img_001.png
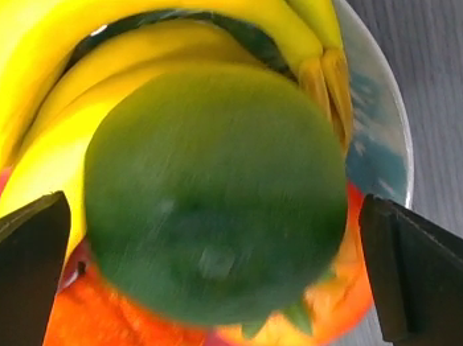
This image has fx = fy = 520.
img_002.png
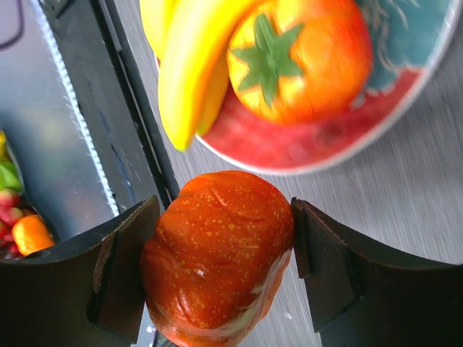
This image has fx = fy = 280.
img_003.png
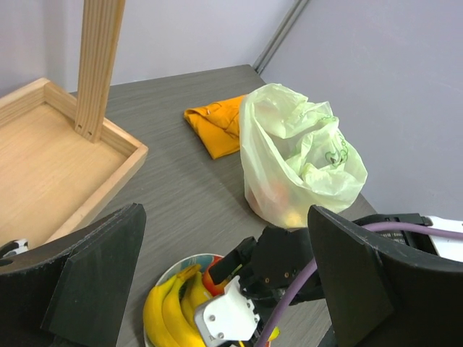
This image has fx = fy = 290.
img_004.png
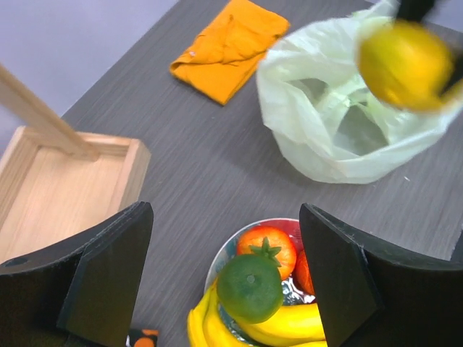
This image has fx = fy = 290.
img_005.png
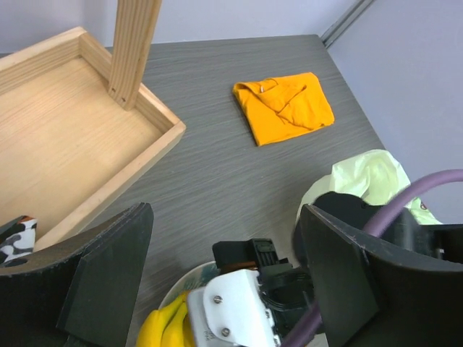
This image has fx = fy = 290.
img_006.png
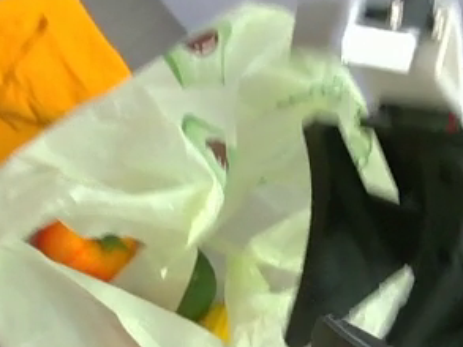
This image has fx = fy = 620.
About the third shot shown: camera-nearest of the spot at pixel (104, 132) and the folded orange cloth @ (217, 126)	the spot at pixel (104, 132)
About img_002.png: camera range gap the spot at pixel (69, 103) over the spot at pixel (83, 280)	34 centimeters
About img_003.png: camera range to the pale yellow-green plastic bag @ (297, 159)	62 centimeters
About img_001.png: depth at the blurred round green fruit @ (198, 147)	12 centimeters
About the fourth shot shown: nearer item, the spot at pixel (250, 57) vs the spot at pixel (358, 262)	the spot at pixel (358, 262)
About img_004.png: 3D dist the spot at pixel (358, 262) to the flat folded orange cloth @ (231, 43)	54 centimeters
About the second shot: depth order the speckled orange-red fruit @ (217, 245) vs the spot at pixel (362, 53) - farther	the spot at pixel (362, 53)
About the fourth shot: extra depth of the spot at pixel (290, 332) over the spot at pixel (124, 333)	21 centimeters
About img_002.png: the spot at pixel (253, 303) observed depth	10 centimeters
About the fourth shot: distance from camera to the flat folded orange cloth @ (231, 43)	55 centimeters
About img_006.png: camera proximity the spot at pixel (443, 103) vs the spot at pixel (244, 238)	the spot at pixel (443, 103)
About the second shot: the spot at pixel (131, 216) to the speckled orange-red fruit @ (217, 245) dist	4 centimeters
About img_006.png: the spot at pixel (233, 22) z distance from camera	38 centimeters
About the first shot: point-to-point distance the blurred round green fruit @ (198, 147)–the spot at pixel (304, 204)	3 centimeters
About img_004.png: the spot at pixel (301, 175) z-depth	47 centimeters
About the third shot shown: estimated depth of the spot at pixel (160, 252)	50 centimeters
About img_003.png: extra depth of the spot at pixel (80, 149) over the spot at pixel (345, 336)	43 centimeters
